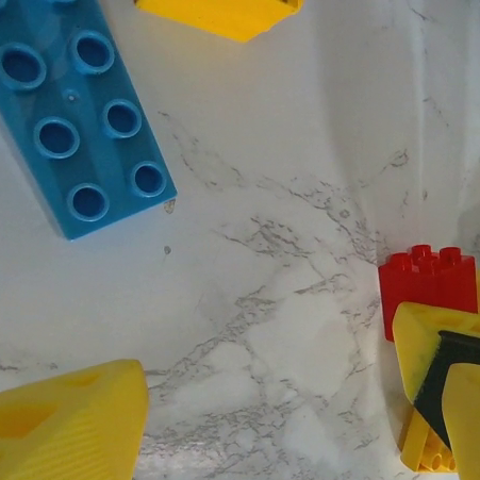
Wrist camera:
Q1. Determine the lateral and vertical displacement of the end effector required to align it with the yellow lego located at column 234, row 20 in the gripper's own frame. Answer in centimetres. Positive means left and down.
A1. (2, -7)

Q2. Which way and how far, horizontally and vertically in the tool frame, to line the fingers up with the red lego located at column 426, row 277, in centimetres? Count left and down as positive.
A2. (-6, 3)

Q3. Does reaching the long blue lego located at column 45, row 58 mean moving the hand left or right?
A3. left

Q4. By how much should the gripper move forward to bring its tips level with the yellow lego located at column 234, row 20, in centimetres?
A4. 8

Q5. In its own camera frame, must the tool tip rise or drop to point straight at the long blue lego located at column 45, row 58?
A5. up

